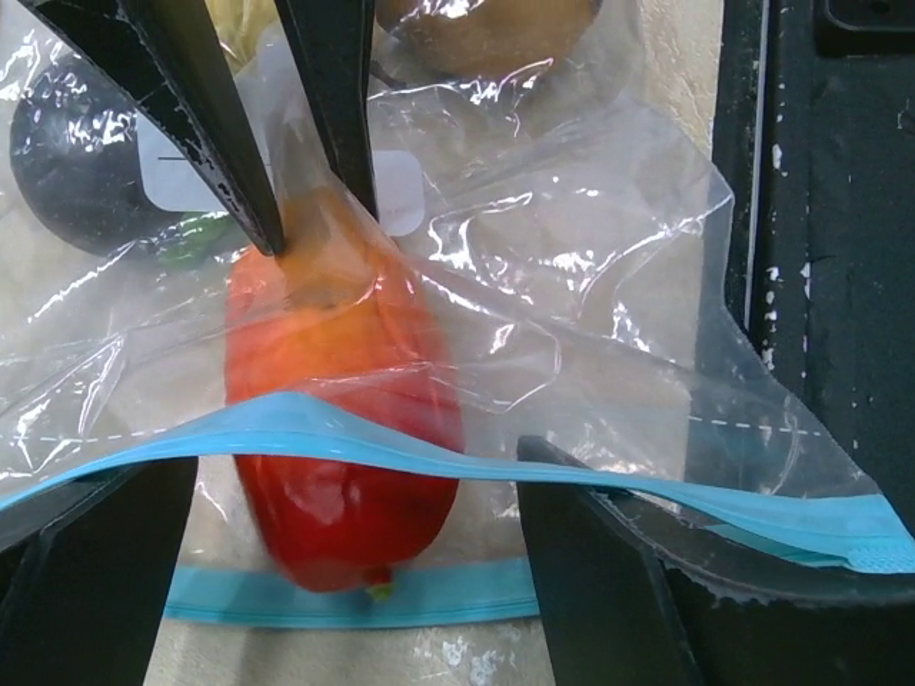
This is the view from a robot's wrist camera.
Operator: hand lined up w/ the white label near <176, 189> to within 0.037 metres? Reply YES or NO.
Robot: NO.
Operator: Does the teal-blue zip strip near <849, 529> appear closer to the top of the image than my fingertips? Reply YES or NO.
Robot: NO.
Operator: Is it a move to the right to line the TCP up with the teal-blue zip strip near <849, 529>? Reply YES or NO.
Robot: YES.
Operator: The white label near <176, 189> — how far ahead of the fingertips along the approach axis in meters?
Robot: 0.08 metres ahead.
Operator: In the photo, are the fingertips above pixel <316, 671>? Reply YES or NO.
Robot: YES.
